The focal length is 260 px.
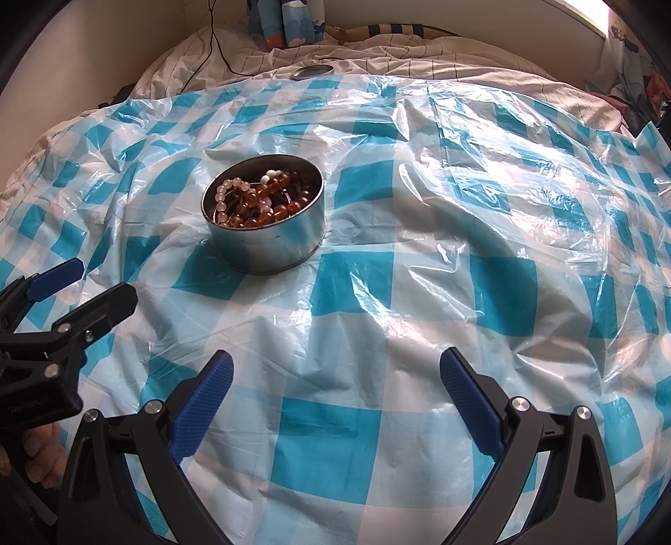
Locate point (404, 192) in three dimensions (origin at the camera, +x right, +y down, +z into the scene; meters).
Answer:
(0.056, -0.075, 0.203)

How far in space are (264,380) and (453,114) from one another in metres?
0.392

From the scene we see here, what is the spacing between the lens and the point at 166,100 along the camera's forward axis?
39.4 cm

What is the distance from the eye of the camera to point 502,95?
0.303 metres

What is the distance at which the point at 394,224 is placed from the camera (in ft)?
0.658

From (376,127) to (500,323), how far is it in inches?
10.70

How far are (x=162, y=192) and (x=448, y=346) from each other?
309 millimetres

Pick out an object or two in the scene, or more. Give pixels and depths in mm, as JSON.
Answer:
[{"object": "round metal tin", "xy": [268, 247], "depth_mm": 174}, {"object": "blue-and-white checked plastic sheet", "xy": [419, 293], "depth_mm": 158}]

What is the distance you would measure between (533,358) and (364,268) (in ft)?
0.460

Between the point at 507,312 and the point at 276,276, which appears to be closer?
the point at 507,312

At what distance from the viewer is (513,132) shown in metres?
0.281

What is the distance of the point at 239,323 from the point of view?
0.157 metres

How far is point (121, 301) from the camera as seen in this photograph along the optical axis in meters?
0.099

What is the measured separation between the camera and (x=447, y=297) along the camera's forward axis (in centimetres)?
15.4

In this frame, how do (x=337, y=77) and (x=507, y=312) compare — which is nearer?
(x=507, y=312)

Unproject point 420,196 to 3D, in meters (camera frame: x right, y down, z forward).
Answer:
(0.069, -0.069, 0.197)

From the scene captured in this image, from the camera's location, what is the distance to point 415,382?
13.3cm

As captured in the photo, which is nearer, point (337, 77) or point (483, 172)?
point (483, 172)
